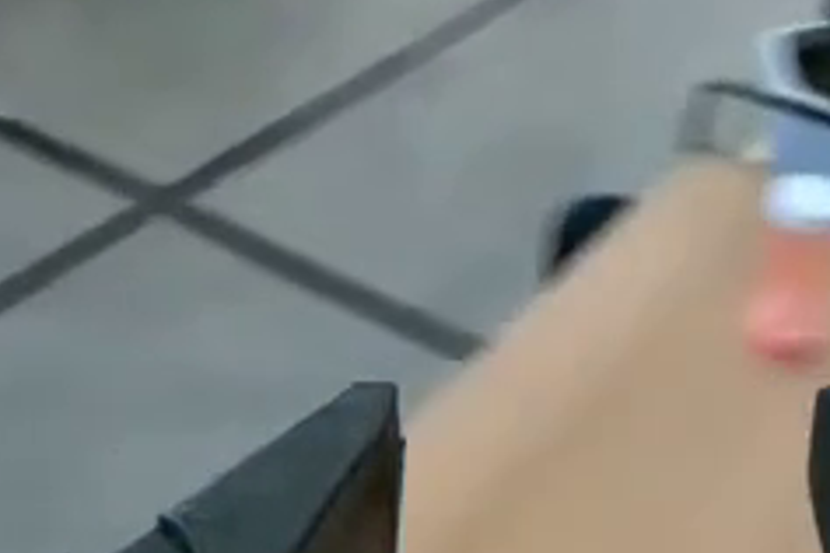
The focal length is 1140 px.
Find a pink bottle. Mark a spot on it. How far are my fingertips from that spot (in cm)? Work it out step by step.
Where the fingertips would meet: at (630, 442), depth ≈ 11.0 cm
Pink bottle: at (817, 204), depth ≈ 37.1 cm
Ahead = object depth - fingertip depth = 37.1 - 11.0 = 26.1 cm
Right of the fingertips ≈ 8.5 cm
Down from the fingertips ≈ -3.2 cm
Total distance = √(ahead² + right² + down²) = √(26.1² + 8.5² + (-3.2)²) = 27.6 cm
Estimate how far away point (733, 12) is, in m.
3.01
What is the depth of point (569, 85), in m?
2.63
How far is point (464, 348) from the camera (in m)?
1.87
